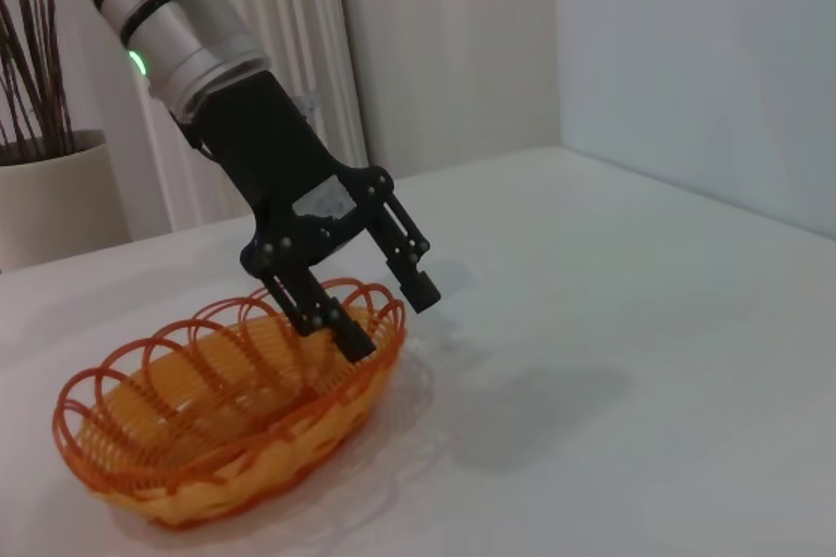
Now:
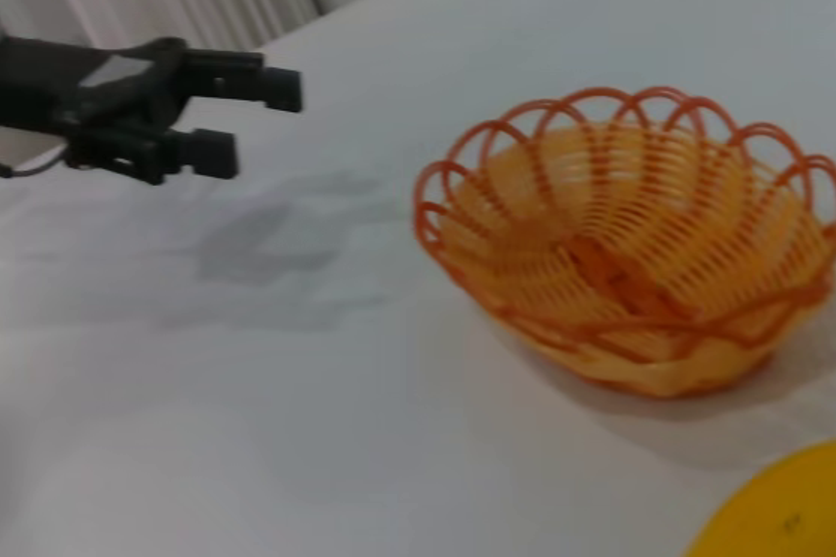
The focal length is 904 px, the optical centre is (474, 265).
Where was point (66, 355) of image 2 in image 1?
hidden
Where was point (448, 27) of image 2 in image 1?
[504, 214]
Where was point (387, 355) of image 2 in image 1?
[395, 529]
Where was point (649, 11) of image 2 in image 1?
[697, 244]
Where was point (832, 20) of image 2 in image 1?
out of view
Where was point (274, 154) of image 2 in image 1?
hidden
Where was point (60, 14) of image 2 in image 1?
[132, 111]
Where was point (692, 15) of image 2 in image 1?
[738, 258]
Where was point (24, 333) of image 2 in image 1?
[39, 421]
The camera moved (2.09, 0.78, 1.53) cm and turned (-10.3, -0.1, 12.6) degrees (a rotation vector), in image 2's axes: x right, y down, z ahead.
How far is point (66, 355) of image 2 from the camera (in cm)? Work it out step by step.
In image 1: hidden, so can't triangulate
Depth by eye ≈ 45.1 cm
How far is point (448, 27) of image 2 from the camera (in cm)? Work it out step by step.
In image 1: (504, 214)
Lens distortion: small
Corrected for the turn = (504, 214) rotated by (10.3, 0.1, -12.6) degrees = (476, 43)
Shift in x = 476 - 448 = 28 px
Pixels from centre = 476 - 474 = 2 px
Depth = (focal length × move right - pixels from centre × move ahead) / shift = (904 × 2.09 - 2 × 1.53) / 28 = (1889.36 - 3.06) / 28 = 1886.3 / 28 = 67.4 cm
